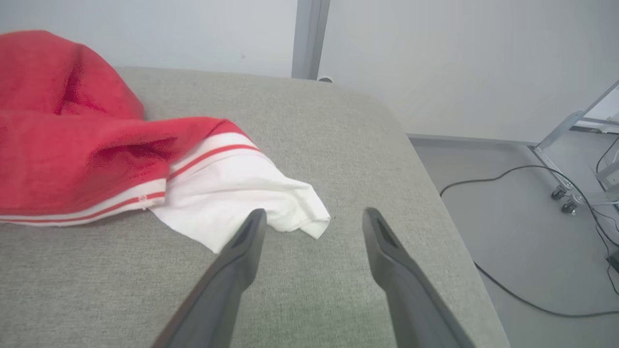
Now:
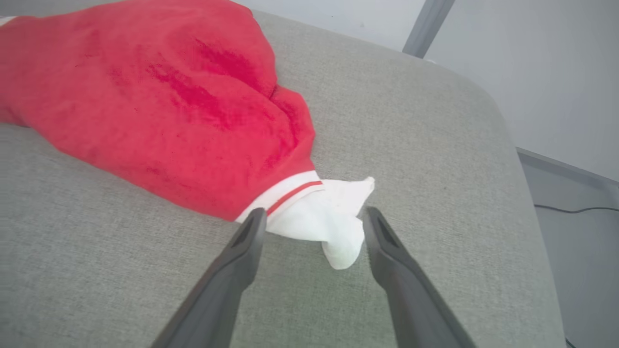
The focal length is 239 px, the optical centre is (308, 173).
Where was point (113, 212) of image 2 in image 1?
out of view
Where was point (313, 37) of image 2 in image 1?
[173, 83]
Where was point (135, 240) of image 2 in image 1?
out of view
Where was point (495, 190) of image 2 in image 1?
[390, 200]
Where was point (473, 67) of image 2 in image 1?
[364, 75]
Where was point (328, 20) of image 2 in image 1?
[207, 58]
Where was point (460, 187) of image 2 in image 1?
[352, 210]
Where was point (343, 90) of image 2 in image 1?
hidden
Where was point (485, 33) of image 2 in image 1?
[363, 42]
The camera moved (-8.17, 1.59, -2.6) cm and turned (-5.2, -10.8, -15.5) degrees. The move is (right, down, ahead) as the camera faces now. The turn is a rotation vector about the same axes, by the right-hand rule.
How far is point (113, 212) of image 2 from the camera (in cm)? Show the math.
Same point in image 1: out of view, so can't triangulate
Estimated depth ≈ 17.5 cm
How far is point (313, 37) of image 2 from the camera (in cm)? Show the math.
Same point in image 1: (173, 83)
Lens distortion: small
Without the rotation = (173, 83) rotated by (5.2, 10.8, 15.5) degrees = (252, 39)
Disparity in x = 252 - 313 = -61 px
Pixels from centre = 252 - 308 = -56 px
Depth = (focal length × move right - pixels from centre × move ahead) / disparity = (239 × (-8.17) - (-56) × (-2.6)) / (-61) = (-1952.63 - 145.6) / (-61) = -2098.23 / (-61) = 34.4 cm
